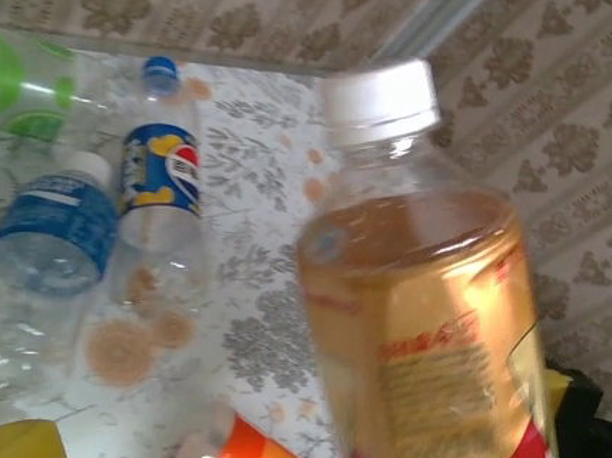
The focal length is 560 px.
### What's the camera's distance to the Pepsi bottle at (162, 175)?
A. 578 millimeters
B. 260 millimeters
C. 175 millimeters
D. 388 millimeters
D.

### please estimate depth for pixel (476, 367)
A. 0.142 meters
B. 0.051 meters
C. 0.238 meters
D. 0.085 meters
A.

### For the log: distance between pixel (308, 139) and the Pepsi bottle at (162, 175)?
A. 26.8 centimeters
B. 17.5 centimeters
A.

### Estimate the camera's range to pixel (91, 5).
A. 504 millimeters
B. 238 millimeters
A.

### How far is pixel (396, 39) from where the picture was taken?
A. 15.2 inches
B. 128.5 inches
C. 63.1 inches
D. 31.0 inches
D.

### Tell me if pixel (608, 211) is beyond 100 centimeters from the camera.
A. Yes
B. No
B.

